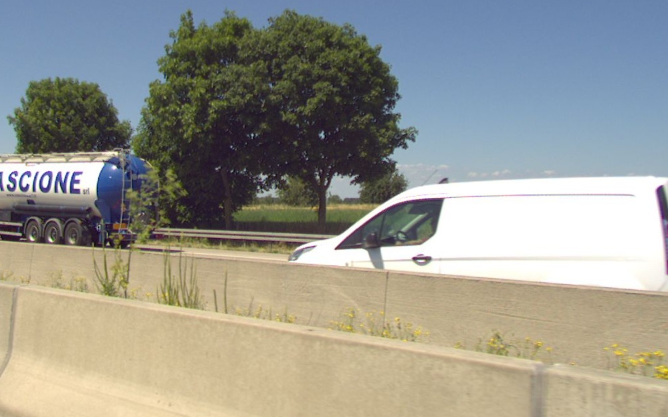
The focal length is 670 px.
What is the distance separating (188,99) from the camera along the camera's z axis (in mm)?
31050

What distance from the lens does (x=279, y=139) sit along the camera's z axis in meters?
34.1

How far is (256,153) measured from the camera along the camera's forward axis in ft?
105

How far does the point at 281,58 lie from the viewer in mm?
29411

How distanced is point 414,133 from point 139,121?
14698mm

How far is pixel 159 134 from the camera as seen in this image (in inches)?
1420

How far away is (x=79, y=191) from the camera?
76.9 ft

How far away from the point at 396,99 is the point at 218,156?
894 centimetres

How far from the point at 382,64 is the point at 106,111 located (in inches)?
743

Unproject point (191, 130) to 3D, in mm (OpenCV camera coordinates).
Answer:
(-6630, -3544, 30468)

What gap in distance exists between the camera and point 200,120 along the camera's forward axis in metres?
31.0

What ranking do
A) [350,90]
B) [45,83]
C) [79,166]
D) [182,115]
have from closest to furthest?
1. [79,166]
2. [350,90]
3. [182,115]
4. [45,83]

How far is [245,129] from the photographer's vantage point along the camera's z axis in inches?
1351

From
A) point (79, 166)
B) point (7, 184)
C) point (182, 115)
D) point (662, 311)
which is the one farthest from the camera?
point (182, 115)

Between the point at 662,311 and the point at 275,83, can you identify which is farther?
the point at 275,83

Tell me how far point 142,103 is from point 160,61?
2282mm

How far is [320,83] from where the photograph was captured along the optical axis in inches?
1135

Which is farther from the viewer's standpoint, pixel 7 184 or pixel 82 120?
pixel 82 120

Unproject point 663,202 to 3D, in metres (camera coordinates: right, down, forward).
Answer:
(2.99, -0.06, 6.79)

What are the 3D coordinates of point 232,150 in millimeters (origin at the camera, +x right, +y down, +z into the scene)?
(-5146, -2887, 33332)

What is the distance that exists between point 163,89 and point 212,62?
2719 millimetres

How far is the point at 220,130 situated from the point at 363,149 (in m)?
8.60

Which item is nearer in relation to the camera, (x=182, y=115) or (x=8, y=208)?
(x=8, y=208)
